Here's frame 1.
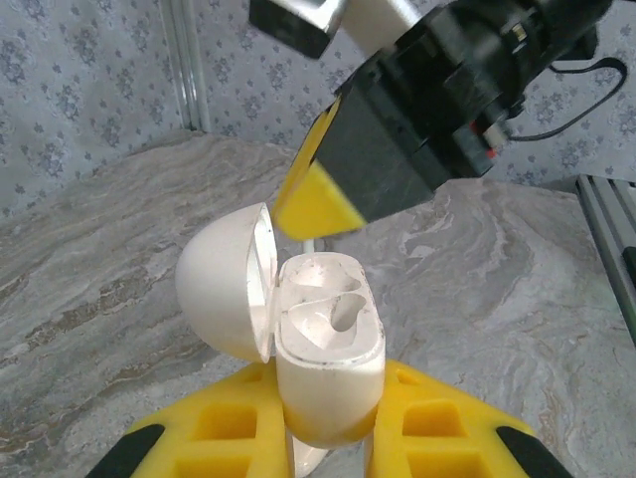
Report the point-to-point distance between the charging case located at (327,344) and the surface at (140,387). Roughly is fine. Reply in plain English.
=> The Euclidean distance from the charging case located at (327,344) to the surface at (140,387) measures 0.29 m.
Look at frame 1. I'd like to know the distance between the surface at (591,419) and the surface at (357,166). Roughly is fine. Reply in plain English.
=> The surface at (357,166) lies at a distance from the surface at (591,419) of about 0.28 m.
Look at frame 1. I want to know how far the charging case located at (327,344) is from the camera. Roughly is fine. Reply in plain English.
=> The camera is separated from the charging case located at (327,344) by 0.07 m.
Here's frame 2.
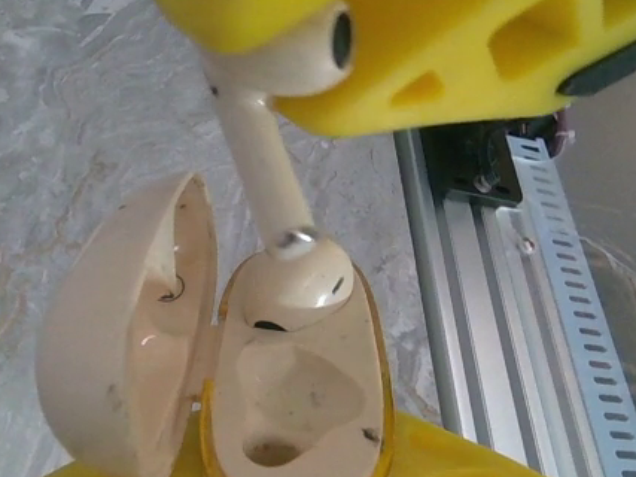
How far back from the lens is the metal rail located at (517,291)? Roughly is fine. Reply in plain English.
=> The range from the camera to the metal rail located at (517,291) is 0.38 m.
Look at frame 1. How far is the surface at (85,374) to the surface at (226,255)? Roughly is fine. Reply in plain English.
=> Measured point to point, the surface at (85,374) and the surface at (226,255) are 0.32 m apart.
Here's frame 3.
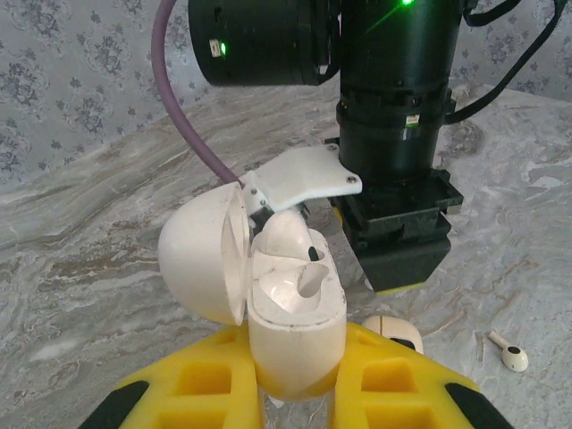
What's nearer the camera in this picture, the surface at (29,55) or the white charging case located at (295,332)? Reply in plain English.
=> Looking at the surface at (29,55) and the white charging case located at (295,332), what sits nearer the lens is the white charging case located at (295,332).
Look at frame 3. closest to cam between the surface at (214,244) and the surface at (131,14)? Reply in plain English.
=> Comparing the surface at (214,244) with the surface at (131,14), the nearer to the camera is the surface at (214,244).
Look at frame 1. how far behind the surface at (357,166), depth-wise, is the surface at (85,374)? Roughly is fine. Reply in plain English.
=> Behind the surface at (357,166), at a greater camera distance, sits the surface at (85,374), by 0.15 m.
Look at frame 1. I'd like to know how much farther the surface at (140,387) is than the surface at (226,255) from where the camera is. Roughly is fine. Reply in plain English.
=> The difference in camera distance, the surface at (140,387) minus the surface at (226,255), is 0.24 m.
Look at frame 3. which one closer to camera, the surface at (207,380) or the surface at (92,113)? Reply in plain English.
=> Between the surface at (207,380) and the surface at (92,113), the one that comes first in depth is the surface at (207,380).
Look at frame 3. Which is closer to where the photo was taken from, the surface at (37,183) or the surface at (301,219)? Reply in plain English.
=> Between the surface at (37,183) and the surface at (301,219), the lens is nearest to the surface at (301,219).
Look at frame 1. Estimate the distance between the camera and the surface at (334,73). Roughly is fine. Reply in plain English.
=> The camera is separated from the surface at (334,73) by 0.68 m.
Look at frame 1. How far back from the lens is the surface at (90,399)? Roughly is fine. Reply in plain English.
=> The distance between the lens and the surface at (90,399) is 0.29 m.
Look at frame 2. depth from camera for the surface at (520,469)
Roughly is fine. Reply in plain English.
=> The distance between the lens and the surface at (520,469) is 0.07 m.
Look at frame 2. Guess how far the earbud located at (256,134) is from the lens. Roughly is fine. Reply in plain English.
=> The distance from the camera to the earbud located at (256,134) is 0.07 m.
